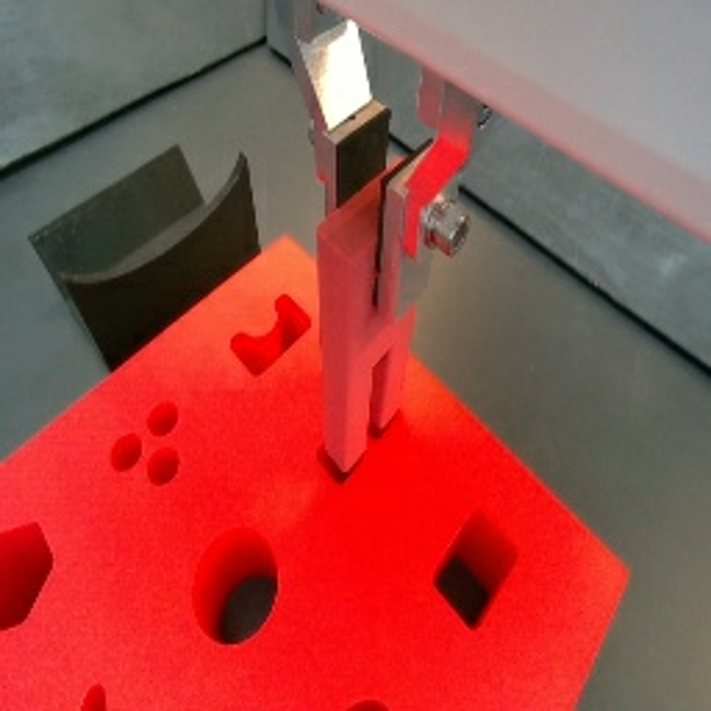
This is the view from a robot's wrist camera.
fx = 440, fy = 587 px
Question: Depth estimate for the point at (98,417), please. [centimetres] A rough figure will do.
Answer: 21cm

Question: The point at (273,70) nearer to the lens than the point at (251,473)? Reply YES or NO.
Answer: NO

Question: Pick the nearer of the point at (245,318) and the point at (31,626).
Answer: the point at (31,626)

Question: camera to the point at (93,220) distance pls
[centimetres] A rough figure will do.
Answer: 32cm

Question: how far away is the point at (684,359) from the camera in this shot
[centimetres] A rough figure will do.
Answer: 30cm

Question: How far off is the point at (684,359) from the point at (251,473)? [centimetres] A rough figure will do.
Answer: 30cm

